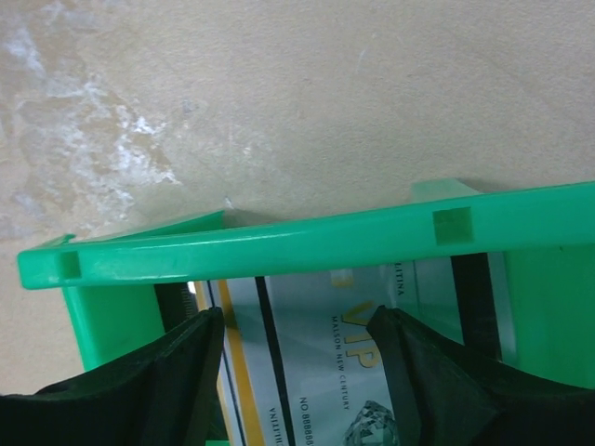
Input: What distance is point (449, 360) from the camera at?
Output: 8.6 centimeters.
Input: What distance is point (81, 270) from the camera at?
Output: 9.8 centimeters.
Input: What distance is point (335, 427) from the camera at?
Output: 16.7 centimeters.
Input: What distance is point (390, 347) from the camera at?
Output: 13.0 centimeters.
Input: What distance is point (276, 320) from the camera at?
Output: 16.2 centimeters.
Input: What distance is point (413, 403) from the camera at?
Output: 10.1 centimeters.
